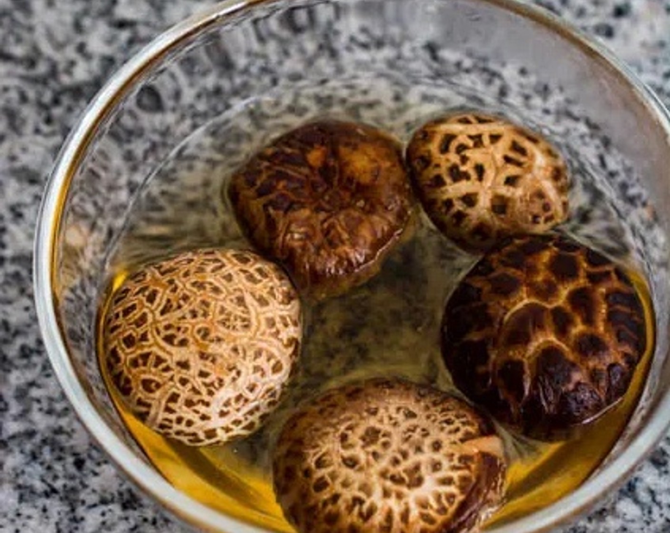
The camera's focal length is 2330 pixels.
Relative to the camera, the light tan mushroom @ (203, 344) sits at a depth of 52.2cm.
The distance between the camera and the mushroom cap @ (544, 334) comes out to 52.4cm.
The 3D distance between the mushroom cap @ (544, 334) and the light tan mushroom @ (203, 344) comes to 7.7cm.
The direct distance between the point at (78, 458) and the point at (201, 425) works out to 5.9cm.
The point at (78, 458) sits 57.1cm from the camera.
